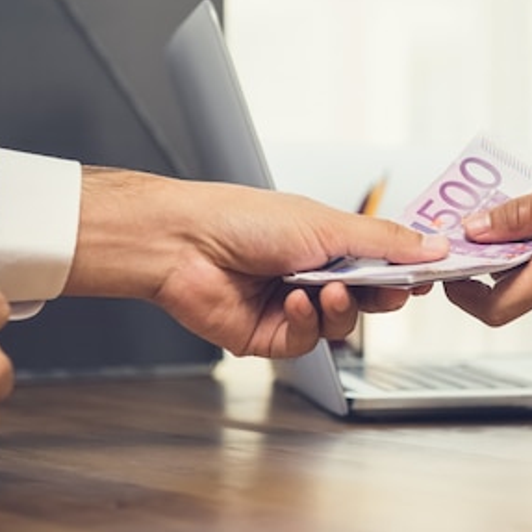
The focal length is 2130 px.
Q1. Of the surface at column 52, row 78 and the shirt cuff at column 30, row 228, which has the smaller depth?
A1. The shirt cuff at column 30, row 228

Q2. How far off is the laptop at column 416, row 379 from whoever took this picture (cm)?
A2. 122.5 centimetres

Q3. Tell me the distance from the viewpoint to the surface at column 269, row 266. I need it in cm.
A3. 111.7 centimetres

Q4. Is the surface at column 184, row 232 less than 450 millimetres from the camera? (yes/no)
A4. No

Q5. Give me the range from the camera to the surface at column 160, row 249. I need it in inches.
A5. 43.7 inches

